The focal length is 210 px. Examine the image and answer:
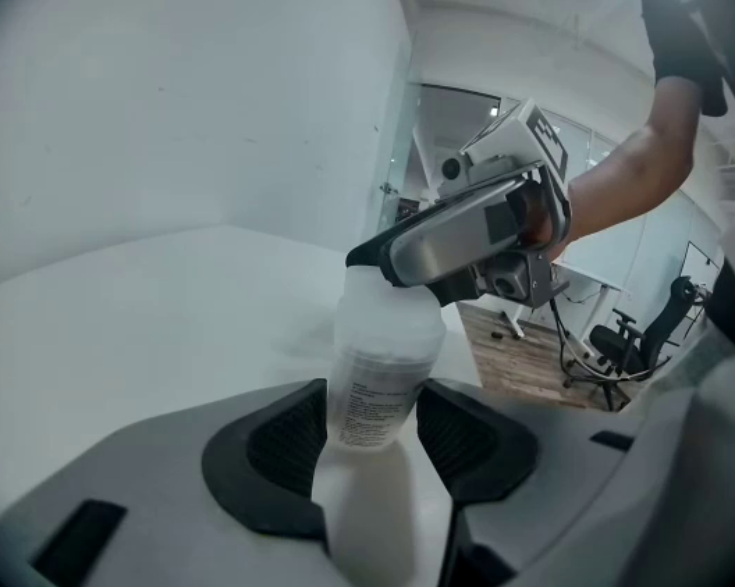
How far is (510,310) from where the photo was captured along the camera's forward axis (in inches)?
83.18

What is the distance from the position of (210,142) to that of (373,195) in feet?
4.250

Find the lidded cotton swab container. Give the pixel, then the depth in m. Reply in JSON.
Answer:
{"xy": [386, 338], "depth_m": 0.082}

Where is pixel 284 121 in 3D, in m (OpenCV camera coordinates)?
(-0.279, -0.562, 0.540)

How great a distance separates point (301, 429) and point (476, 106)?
3.137 m

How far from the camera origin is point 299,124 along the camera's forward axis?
60.5cm

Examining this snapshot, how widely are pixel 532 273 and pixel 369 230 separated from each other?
165.2 cm

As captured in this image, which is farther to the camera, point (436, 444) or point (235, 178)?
point (235, 178)

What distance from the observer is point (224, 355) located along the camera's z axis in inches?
5.75

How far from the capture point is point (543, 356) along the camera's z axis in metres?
1.599

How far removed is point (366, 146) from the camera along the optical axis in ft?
3.814

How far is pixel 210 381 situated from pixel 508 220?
20.5 cm

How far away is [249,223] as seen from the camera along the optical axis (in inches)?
23.08

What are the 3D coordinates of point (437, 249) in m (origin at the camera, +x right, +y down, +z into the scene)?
(0.031, -0.019, 0.089)

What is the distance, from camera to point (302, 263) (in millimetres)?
357

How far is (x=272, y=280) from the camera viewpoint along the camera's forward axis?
0.277 meters

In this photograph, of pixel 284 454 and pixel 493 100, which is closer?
pixel 284 454

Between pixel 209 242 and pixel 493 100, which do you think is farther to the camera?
pixel 493 100
